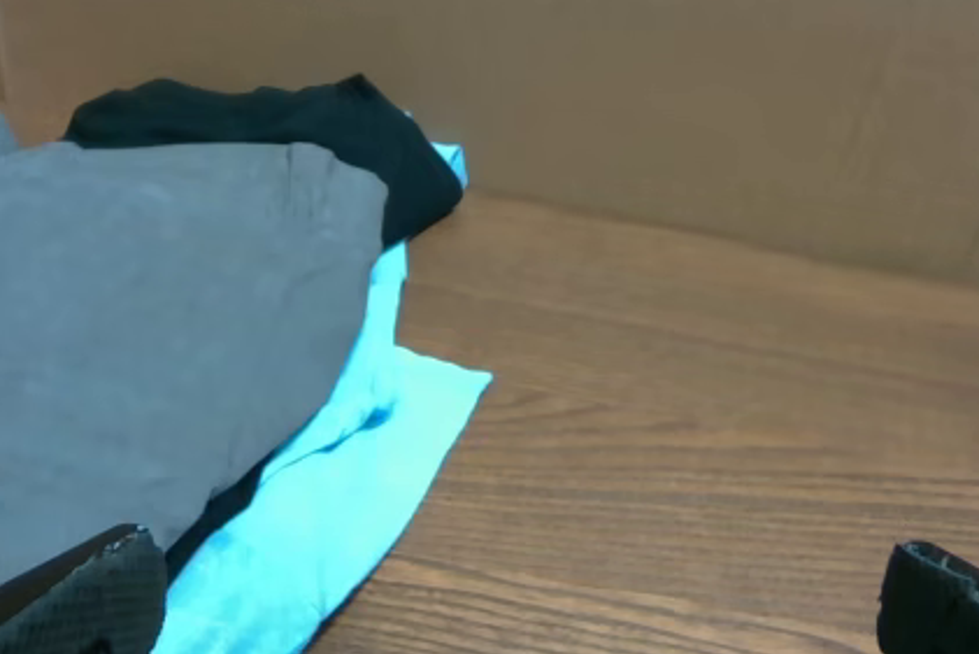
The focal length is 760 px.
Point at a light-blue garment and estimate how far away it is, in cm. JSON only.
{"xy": [280, 566], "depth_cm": 25.7}
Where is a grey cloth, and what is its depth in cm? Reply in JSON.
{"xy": [73, 313], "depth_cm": 32.6}
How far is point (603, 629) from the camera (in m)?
0.284
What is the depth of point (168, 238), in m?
0.385
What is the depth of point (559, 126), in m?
0.592
